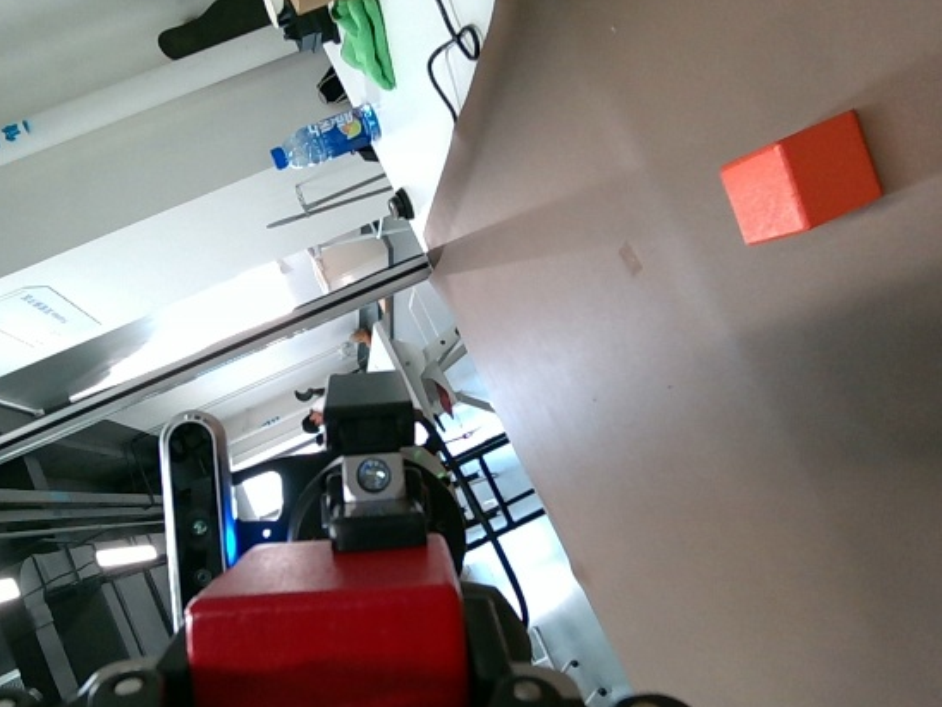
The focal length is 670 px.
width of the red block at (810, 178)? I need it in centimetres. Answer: 4.6
